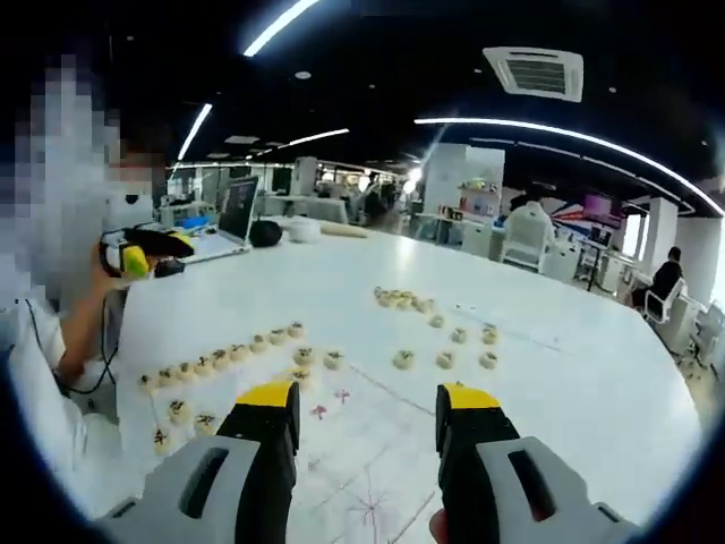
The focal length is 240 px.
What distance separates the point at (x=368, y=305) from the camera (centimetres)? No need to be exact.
Estimated at 47 centimetres.
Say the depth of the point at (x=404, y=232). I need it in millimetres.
4625 millimetres or so.
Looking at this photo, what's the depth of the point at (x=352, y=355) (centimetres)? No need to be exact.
About 32 centimetres.
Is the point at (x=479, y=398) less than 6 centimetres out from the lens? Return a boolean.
false
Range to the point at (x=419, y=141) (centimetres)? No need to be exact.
I'd estimate 459 centimetres.
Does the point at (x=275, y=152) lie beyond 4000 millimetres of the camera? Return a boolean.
true
